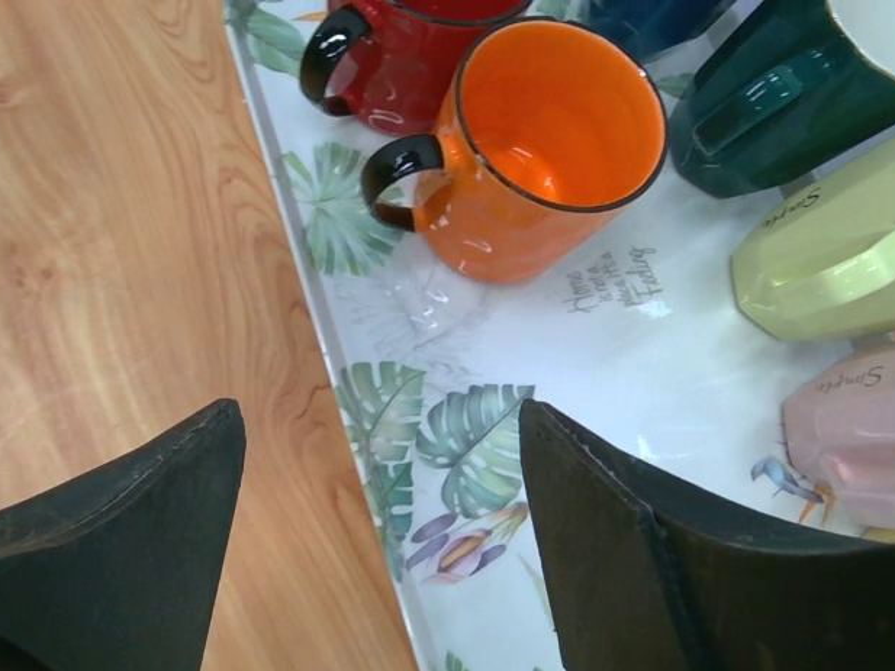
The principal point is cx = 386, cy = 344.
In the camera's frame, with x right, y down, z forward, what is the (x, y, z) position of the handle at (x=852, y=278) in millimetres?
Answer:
(175, -25, 231)
